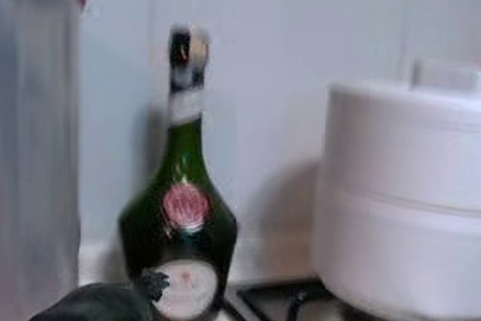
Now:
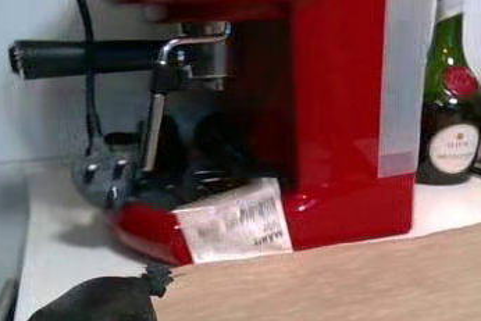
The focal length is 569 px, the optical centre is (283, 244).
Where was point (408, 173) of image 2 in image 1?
out of view
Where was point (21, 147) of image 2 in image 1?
out of view
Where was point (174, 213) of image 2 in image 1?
out of view
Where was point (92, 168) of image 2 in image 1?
out of view
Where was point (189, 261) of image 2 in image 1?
out of view
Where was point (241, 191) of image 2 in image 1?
out of view
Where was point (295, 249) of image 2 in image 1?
out of view
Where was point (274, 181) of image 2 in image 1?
out of view
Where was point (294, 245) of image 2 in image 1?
out of view
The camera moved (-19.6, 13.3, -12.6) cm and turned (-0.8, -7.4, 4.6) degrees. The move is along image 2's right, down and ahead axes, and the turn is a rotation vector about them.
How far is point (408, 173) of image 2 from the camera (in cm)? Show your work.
Match in image 1: out of view, so can't triangulate
Depth ~ 45.2 cm
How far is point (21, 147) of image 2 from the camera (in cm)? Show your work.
Match in image 1: out of view, so can't triangulate
Depth ~ 54.3 cm
